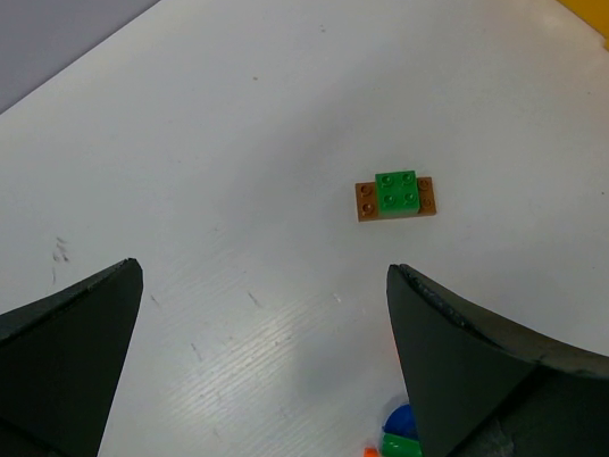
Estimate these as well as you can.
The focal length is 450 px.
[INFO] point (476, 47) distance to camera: 40.7 cm
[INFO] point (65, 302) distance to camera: 10.0 cm
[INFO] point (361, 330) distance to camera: 35.9 cm
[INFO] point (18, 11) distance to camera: 37.5 cm
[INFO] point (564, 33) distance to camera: 40.2 cm
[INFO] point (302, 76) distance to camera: 41.6 cm
